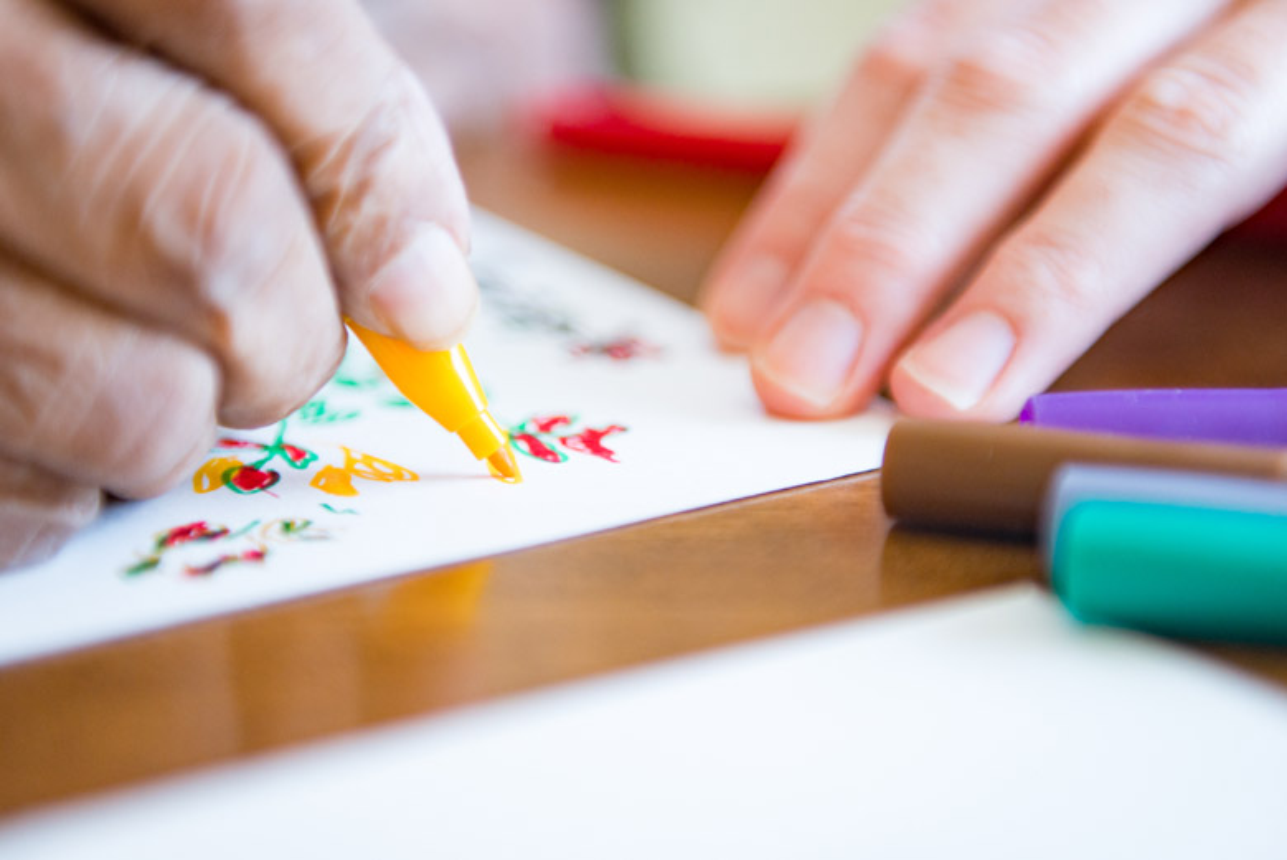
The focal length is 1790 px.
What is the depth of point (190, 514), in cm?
17.8
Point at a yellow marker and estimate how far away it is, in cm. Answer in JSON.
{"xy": [444, 395], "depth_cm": 18.4}
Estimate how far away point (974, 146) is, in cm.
23.3
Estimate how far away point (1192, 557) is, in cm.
14.9
